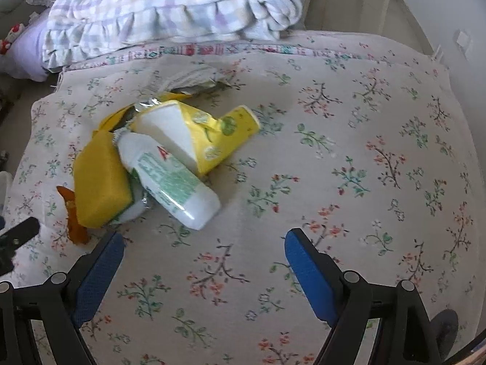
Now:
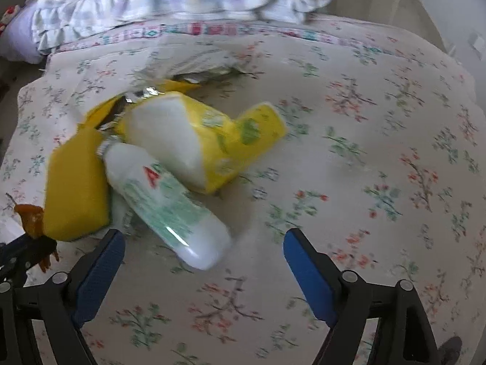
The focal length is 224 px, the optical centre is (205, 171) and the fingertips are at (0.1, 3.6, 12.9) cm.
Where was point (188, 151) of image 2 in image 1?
[184, 143]
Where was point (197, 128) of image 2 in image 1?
[189, 125]
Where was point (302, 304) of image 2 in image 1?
[284, 269]
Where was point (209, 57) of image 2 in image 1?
[201, 74]
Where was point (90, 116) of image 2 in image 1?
[104, 123]
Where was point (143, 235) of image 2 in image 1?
[148, 218]
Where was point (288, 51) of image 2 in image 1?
[266, 65]
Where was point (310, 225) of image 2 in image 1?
[285, 202]
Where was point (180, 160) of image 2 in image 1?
[178, 151]
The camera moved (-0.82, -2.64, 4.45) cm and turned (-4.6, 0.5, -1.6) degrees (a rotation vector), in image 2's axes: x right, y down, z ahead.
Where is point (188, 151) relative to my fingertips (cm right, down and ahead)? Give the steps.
In image 1: (184, 143)
Lens distortion: small
With the camera's turn undone = (184, 143) rotated by (4.6, -0.5, 1.6) degrees = (183, 124)
Disparity in y = 124 − 151 = -27 px
Pixels from centre = 124 − 171 = -47 px
Depth = (focal length × move down − pixels from centre × move ahead) / disparity = (224 × (-2.64) − (-47) × 4.45) / (-27) = (-591.36 − (-209.15)) / (-27) = -382.21 / (-27) = 14.2 cm
Right of the camera = (x − centre x) × depth / focal length = (188 − 205) × 14.2 / 224 = -1.1 cm
Down from the camera = (y − centre y) × depth / focal length = (151 − 171) × 14.2 / 224 = -1.3 cm
Offset = (right, down, depth) − fingertips = (-1.1, -1.3, 14.2) − (0.1, 3.6, 12.9) = (-1.2, -4.9, 1.3) cm
Would closing now pinch that exact spot? no
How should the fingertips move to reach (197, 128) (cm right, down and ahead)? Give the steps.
In image 1: (189, 125)
Lens distortion: small
With the camera's turn undone = (189, 125) rotated by (4.6, -0.5, 1.6) degrees = (188, 105)
Disparity in y = 105 − 128 = -23 px
Pixels from centre = 105 − 171 = -66 px
Depth = (focal length × move down − pixels from centre × move ahead) / disparity = (224 × (-2.64) − (-66) × 4.45) / (-23) = (-591.36 − (-293.7)) / (-23) = -297.66 / (-23) = 12.9 cm
Right of the camera = (x − centre x) × depth / focal length = (197 − 205) × 12.9 / 224 = -0.5 cm
Down from the camera = (y − centre y) × depth / focal length = (128 − 171) × 12.9 / 224 = -2.5 cm
Offset = (right, down, depth) − fingertips = (-0.5, -2.5, 12.9) − (0.1, 3.6, 12.9) = (-0.6, -6.1, 0.0) cm
Would closing now pinch that exact spot? no
